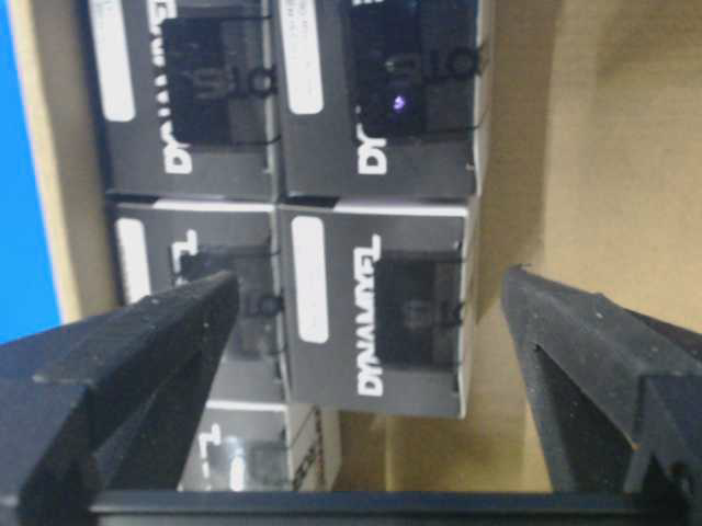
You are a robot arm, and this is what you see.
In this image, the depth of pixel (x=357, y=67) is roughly 168 mm.
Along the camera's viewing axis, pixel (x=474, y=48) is 161 mm out.
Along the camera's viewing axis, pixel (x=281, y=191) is 187 mm out.
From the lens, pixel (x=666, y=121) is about 205 mm away.
